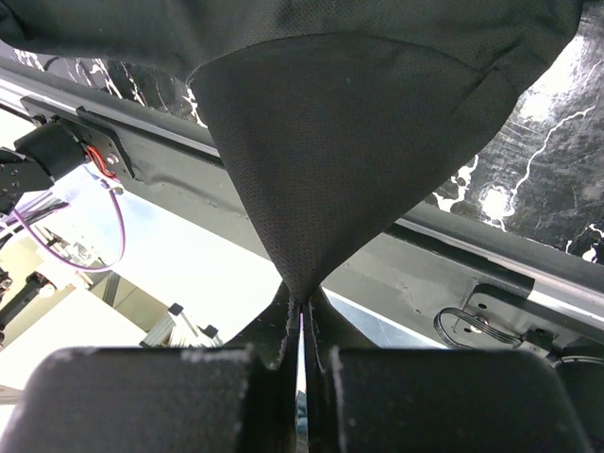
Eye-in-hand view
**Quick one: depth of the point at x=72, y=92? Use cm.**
42.7 cm

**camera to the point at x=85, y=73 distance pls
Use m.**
0.378 m

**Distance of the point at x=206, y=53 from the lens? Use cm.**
24.8 cm

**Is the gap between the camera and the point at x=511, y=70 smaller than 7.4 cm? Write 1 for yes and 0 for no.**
0

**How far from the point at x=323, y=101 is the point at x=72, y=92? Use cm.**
39.5 cm

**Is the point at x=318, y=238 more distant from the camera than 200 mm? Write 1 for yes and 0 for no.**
0

